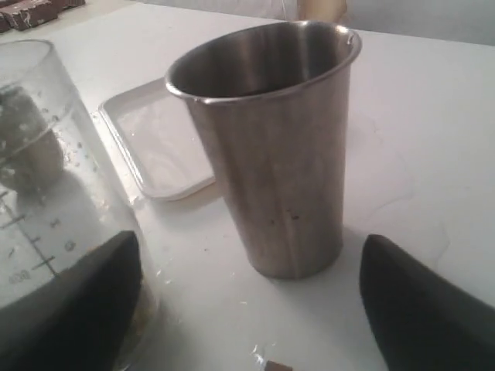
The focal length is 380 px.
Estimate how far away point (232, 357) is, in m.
0.181
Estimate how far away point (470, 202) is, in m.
0.229
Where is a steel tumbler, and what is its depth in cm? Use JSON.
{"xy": [271, 154], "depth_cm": 14.9}
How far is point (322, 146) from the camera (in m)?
0.158
